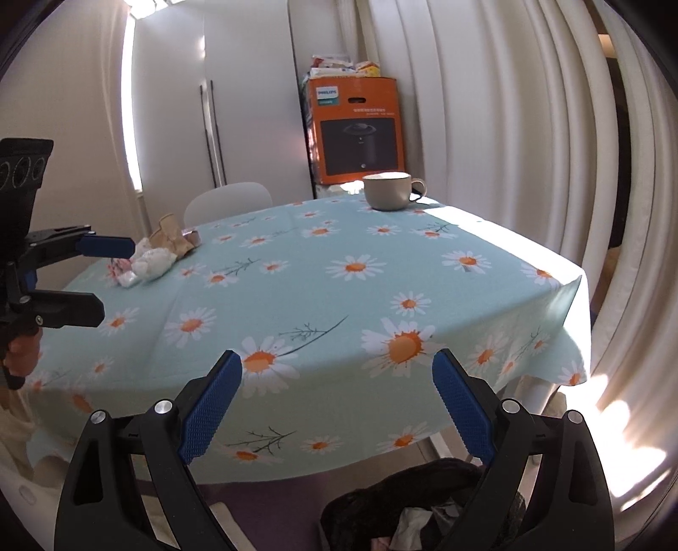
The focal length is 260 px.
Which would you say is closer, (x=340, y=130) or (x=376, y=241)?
(x=376, y=241)

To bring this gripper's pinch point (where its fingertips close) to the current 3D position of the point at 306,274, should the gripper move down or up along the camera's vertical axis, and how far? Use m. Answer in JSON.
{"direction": "up", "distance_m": 0.046}

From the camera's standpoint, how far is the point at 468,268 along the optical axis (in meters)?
0.26

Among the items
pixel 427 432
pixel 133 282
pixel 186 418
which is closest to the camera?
pixel 186 418

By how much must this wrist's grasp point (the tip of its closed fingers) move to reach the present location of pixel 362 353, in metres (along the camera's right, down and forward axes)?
(0.019, 0.012, 0.048)

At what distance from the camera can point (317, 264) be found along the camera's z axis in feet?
1.03

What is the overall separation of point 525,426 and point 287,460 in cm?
24.1

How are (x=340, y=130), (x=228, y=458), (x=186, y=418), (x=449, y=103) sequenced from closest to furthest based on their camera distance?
(x=186, y=418) < (x=228, y=458) < (x=449, y=103) < (x=340, y=130)

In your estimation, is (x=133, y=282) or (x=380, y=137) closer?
(x=133, y=282)

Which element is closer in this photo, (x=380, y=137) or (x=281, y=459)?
(x=281, y=459)

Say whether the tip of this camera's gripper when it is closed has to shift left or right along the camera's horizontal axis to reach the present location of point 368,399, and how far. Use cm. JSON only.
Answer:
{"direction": "right", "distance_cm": 2.8}

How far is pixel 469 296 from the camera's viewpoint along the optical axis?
0.711 feet

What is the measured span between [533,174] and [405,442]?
0.73m

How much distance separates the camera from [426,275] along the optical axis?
260 millimetres

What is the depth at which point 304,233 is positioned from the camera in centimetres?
43.3

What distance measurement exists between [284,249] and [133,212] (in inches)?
40.19

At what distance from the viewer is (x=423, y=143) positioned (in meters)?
1.03

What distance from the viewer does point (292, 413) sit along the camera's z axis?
18.6cm

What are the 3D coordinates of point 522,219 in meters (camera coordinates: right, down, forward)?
(0.561, -0.189, 0.606)

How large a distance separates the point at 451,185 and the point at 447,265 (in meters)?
0.82

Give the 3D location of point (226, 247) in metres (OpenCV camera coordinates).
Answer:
(-0.187, -0.062, 0.430)

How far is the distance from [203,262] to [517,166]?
0.81m

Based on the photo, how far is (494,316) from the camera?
0.634ft

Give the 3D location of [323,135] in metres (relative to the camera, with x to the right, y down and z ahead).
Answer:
(-0.043, -0.671, 1.056)

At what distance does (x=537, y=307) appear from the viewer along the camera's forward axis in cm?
20.9

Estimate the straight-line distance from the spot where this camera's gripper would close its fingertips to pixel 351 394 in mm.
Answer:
78

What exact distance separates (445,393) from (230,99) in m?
1.54
